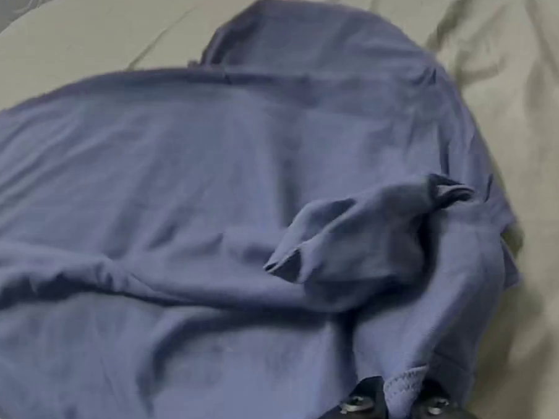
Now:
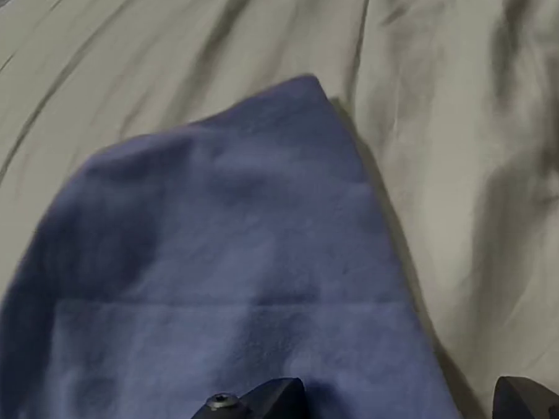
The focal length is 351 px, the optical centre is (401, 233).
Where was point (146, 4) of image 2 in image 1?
[208, 13]
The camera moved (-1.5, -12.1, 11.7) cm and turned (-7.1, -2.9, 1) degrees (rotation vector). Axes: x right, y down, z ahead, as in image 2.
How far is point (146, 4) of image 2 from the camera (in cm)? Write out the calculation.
Same point in image 1: (208, 13)
Lens distortion: too large to triangulate
Depth: about 21.1 cm
